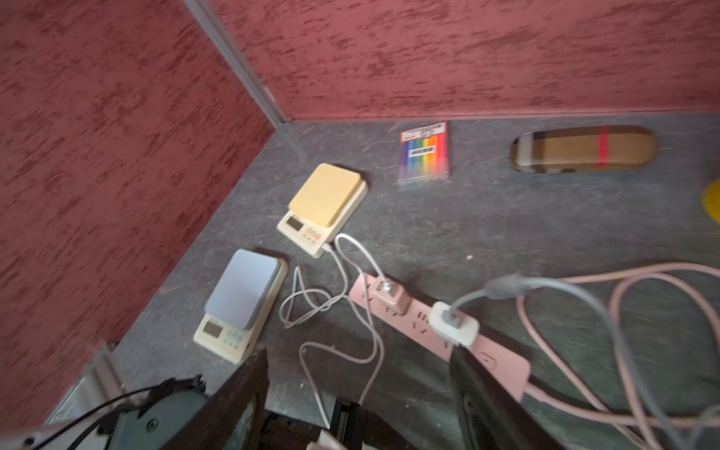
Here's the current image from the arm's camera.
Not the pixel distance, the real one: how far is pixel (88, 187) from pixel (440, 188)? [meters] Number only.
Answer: 0.717
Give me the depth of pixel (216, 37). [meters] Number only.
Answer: 0.661
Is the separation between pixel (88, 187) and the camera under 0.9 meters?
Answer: Yes
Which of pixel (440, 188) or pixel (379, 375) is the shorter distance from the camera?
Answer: pixel (379, 375)
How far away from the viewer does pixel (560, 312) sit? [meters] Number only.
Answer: 0.298
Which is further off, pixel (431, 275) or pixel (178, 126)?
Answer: pixel (178, 126)
